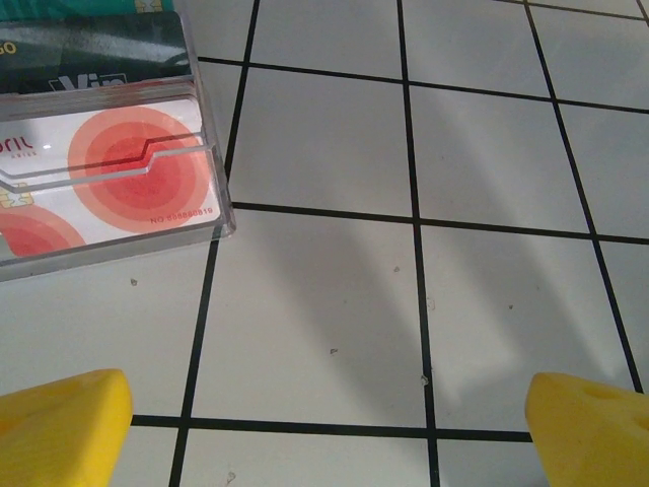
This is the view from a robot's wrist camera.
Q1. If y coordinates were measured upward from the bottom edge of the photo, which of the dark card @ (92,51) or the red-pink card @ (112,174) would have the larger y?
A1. The dark card.

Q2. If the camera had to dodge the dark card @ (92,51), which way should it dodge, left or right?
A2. Right.

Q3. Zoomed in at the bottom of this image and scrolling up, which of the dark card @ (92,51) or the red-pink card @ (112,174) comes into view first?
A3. The red-pink card.

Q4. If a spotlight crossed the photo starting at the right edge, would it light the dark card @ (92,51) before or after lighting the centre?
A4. After.

